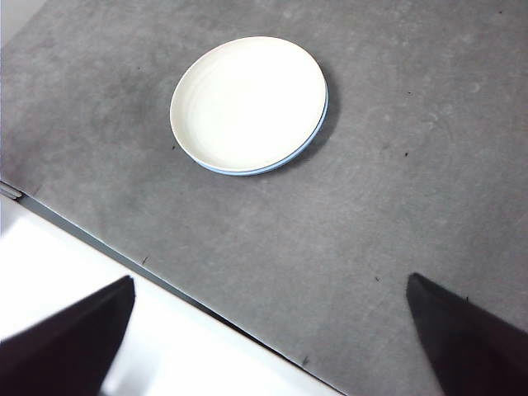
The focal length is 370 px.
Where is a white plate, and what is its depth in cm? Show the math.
Pixel: (247, 102)
Edges: (177, 142), (321, 70)
Span in the image = √((321 - 177)² + (142 - 70)²) = 161 px
Real span ≈ 20.1 cm
Depth = focal length × real span / span in the image = 370 × 20.1 / 161 = 46.2 cm
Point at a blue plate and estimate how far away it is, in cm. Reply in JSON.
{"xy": [308, 141], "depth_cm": 44.3}
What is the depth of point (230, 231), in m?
0.44
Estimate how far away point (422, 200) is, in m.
0.40
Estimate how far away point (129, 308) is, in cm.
12.1
